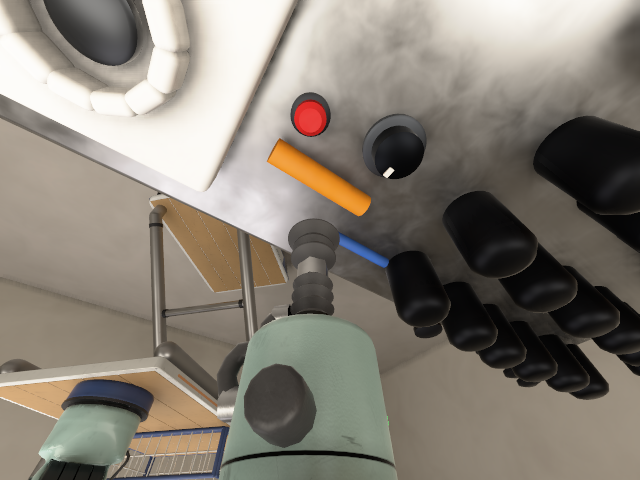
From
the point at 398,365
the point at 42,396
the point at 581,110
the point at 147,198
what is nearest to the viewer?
the point at 581,110

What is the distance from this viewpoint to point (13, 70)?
25.9 cm

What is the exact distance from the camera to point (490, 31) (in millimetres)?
287

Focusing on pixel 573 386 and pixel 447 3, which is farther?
pixel 573 386

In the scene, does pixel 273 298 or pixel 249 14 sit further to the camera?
pixel 273 298

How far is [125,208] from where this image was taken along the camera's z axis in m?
1.43

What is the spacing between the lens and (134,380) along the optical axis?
1.895 ft

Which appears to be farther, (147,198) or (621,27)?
(147,198)

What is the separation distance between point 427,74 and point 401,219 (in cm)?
21.5

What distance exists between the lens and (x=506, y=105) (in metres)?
0.34

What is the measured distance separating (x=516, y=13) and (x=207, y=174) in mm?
393

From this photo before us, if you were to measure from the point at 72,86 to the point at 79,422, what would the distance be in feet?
2.07

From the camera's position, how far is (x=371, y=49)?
0.970 ft

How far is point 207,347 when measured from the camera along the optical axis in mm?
2241

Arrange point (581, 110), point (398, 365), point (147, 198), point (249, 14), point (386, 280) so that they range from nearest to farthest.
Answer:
point (249, 14) < point (581, 110) < point (386, 280) < point (147, 198) < point (398, 365)

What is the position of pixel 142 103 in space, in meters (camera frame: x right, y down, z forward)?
(-0.169, -0.130, 0.247)

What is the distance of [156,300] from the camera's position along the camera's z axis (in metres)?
1.14

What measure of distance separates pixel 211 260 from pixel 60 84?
1.34 m

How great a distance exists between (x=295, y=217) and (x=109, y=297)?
7.134ft

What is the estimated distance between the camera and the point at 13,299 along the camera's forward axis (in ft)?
5.68

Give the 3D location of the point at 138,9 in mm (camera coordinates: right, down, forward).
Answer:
(-162, -205, 231)

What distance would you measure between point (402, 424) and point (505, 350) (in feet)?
7.82

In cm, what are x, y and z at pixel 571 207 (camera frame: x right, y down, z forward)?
(42.6, -5.5, 43.8)
